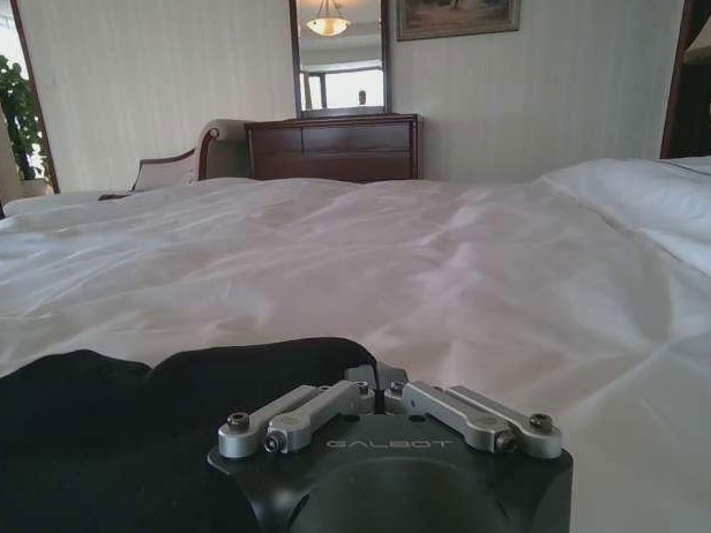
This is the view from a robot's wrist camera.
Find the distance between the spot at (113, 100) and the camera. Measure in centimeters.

Depth: 355.3 centimeters.

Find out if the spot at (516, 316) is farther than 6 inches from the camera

yep

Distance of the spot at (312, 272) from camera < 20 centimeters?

nope

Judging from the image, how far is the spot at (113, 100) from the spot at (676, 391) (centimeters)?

I get 415.4 centimeters.

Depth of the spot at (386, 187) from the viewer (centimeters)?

115.3 centimeters, roughly.

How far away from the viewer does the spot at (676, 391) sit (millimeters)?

225 millimeters or so.

